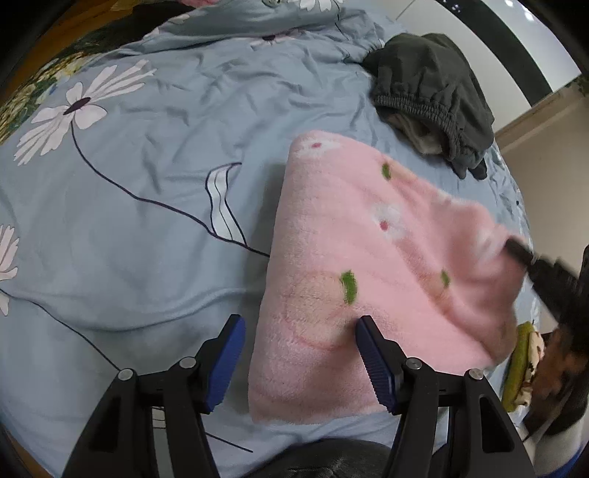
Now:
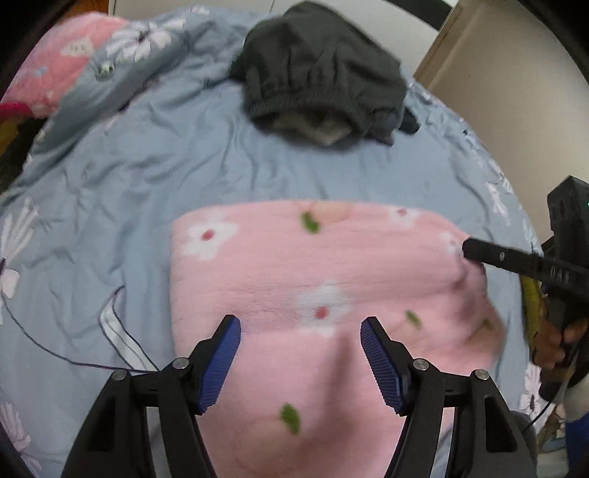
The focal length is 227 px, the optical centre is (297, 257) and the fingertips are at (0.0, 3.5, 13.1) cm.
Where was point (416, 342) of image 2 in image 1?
[440, 298]
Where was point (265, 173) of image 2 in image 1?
[381, 147]
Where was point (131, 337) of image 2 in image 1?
[227, 206]
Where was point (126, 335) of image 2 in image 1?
[223, 202]
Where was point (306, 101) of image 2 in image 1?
[426, 114]
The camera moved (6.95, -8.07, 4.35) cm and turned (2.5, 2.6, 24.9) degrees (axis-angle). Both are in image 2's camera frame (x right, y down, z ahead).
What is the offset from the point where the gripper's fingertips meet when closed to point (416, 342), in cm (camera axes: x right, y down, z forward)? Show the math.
Same point in image 1: (440, 298)
Lens distortion: too large to triangulate
Depth: about 15.9 cm
Right of the camera: about 9.7 cm
Down from the camera: about 7.0 cm
Offset = (right, down, depth) - fingertips = (9.7, 7.0, 15.9) - (0.0, 3.5, 13.1) = (9.7, 3.5, 2.8) cm
Would closing now pinch that exact spot? no
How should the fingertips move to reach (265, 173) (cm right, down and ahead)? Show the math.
Same point in image 1: (381, 147)
Lens distortion: too large to triangulate
Depth: about 25.9 cm
Right of the camera: about -3.9 cm
Down from the camera: about -10.1 cm
Offset = (right, down, depth) - fingertips = (-3.9, -10.1, 25.9) - (0.0, 3.5, 13.1) = (-3.9, -13.6, 12.8) cm
Would closing now pinch that exact spot? no
